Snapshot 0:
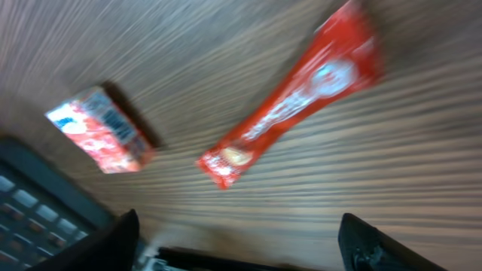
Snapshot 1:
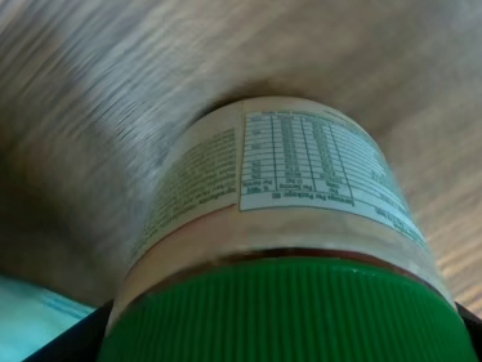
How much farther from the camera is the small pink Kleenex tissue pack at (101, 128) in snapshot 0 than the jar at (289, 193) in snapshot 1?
10.4 cm.
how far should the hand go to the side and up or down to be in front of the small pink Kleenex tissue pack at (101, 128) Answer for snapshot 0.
10.2 cm left / 0.0 cm up.
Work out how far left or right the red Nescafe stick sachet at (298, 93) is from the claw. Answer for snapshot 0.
2.7 cm right.
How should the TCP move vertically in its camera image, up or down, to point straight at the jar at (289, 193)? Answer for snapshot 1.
Up.
